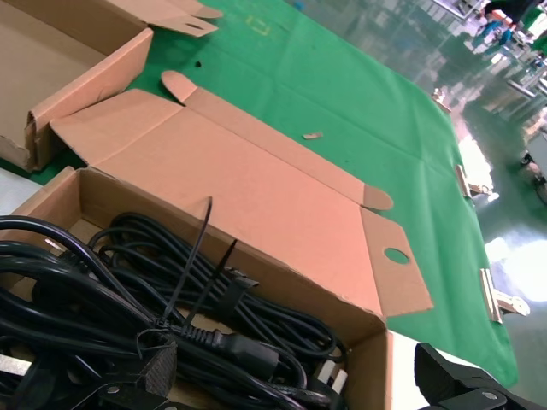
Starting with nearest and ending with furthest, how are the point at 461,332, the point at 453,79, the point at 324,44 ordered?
the point at 461,332 < the point at 324,44 < the point at 453,79

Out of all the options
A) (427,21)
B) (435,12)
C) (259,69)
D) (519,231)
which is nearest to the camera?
(259,69)

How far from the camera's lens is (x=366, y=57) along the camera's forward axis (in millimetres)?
697

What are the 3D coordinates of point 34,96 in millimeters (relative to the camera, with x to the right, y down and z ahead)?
(-211, -97, 290)

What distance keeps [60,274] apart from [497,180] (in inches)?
127.85

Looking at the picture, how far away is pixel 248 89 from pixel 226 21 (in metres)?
0.16

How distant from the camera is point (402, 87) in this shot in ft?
2.28

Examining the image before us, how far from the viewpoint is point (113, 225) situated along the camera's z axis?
239 mm

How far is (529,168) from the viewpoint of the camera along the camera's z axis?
121.22 inches

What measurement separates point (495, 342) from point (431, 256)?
0.387 feet

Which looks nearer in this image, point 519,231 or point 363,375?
point 363,375

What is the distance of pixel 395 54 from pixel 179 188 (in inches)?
146.95

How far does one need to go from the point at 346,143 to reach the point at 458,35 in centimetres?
605.2

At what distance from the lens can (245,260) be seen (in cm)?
24.1

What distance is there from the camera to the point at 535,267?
2201 millimetres

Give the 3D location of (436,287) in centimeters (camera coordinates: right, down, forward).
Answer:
(19.0, 9.5, 39.4)

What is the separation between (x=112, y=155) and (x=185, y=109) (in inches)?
5.01

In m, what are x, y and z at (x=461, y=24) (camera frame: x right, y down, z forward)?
(3.235, -3.173, 5.737)

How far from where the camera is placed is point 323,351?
9.36 inches

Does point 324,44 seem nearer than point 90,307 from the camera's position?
No

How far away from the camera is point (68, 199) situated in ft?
0.71

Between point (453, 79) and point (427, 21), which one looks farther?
point (427, 21)

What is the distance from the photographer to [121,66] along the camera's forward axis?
0.991 ft
